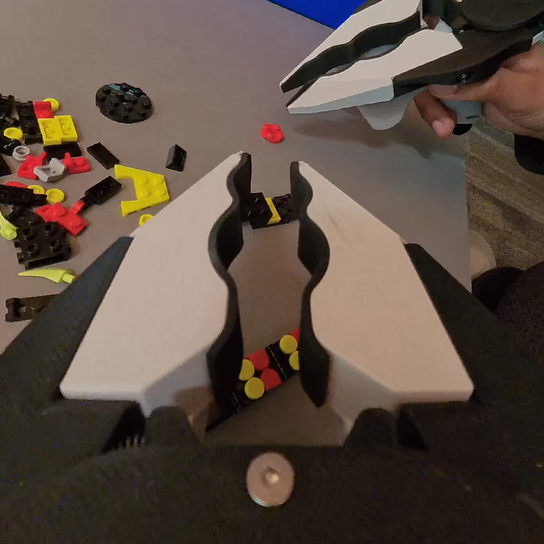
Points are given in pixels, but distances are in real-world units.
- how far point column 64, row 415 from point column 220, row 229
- It's about 2.0 inches.
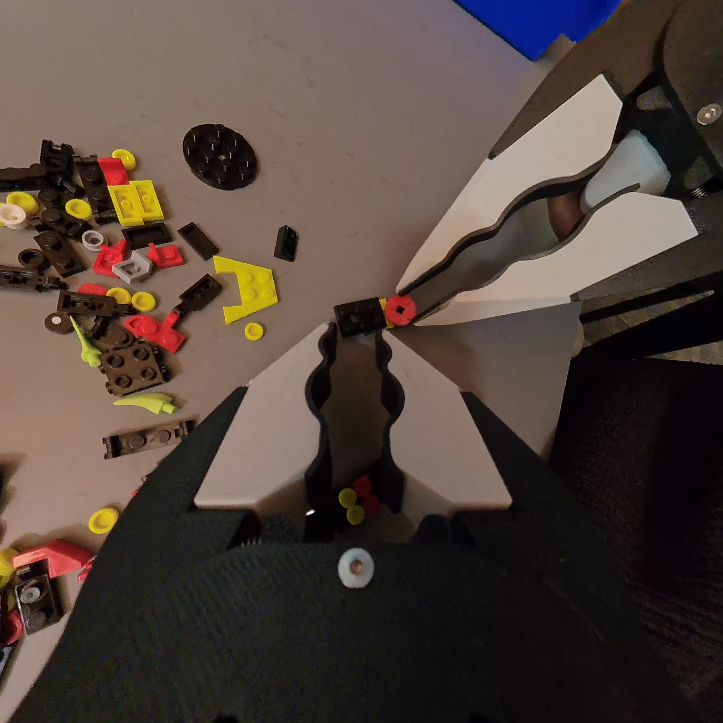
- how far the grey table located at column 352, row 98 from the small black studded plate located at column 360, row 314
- It's about 5.6 inches.
